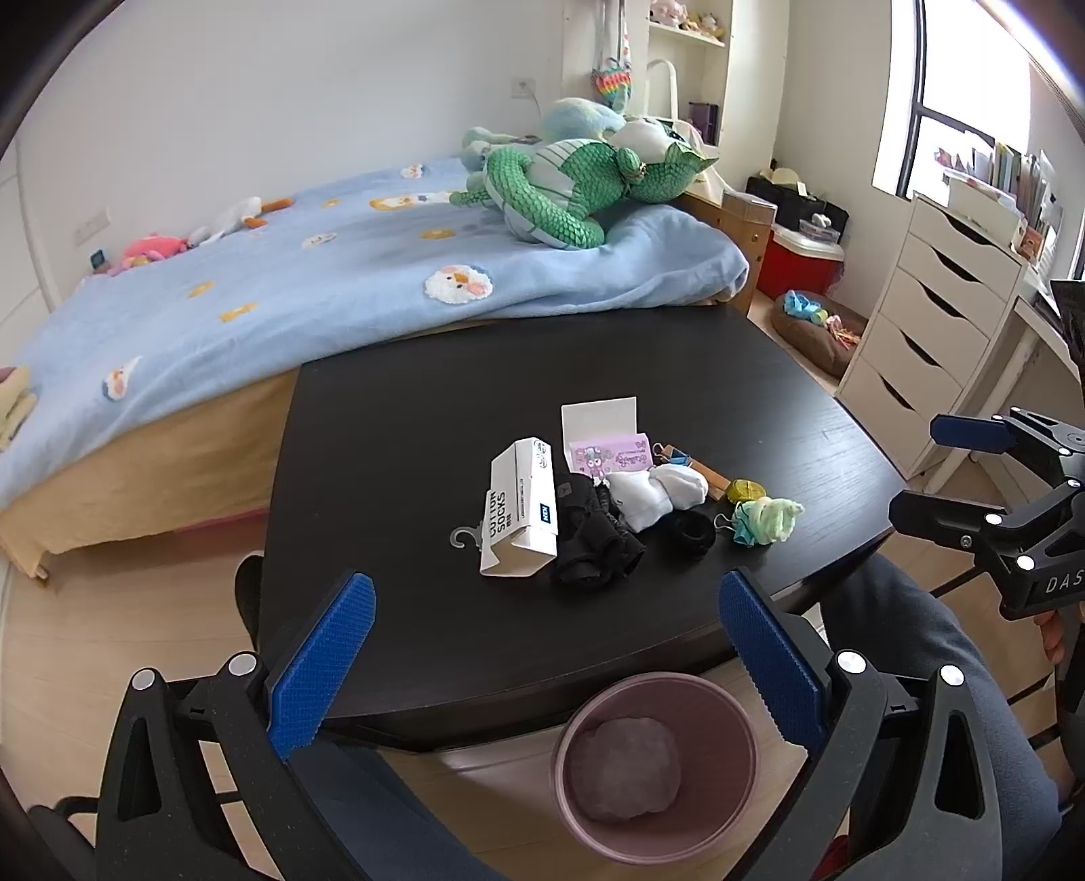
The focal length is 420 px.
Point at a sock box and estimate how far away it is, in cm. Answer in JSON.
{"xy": [522, 505], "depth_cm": 23.1}
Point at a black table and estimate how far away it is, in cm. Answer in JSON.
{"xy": [407, 407], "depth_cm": 37.4}
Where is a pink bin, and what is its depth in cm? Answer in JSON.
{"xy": [654, 760], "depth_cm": 44.1}
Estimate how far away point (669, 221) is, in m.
0.56
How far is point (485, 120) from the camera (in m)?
1.11
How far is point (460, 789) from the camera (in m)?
0.44
